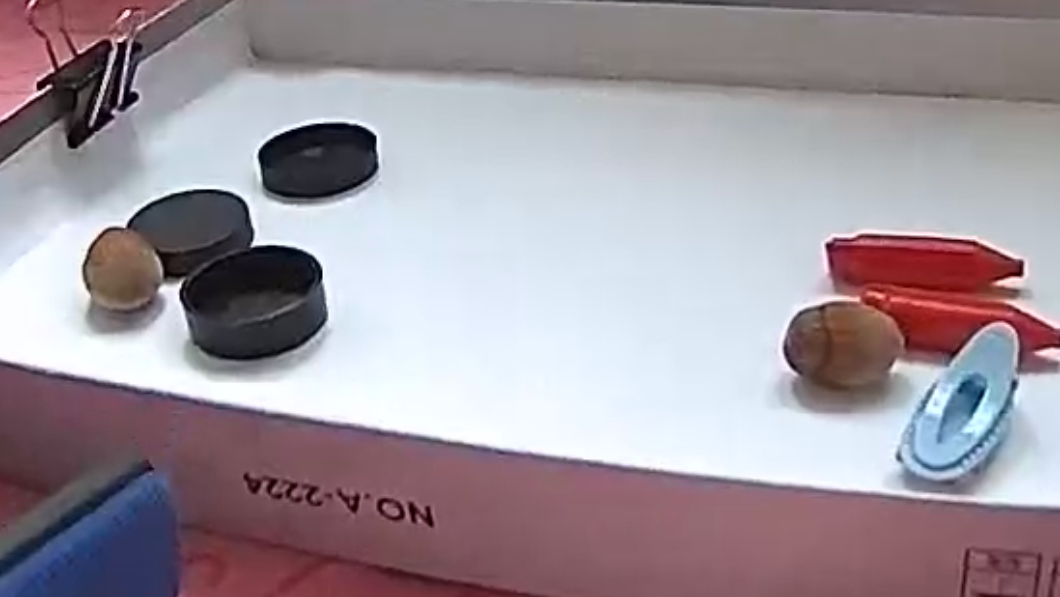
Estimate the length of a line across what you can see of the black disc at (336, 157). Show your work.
True size ≈ 3.3 cm
Opposite edges: (261, 170), (378, 150)
Size in pixels = √((378 - 261)² + (170 - 150)²) = 119 px
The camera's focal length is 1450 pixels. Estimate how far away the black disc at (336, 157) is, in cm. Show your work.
Distance from the camera = focal length · true size / size in pixels = 1450 · 3.3 / 119 = 40.2 cm
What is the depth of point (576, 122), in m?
0.418
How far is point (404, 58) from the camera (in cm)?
46.5
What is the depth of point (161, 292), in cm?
34.0
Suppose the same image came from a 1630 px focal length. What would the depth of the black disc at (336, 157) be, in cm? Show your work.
Distance from the camera = focal length · true size / size in pixels = 1630 · 3.3 / 119 = 45.2 cm
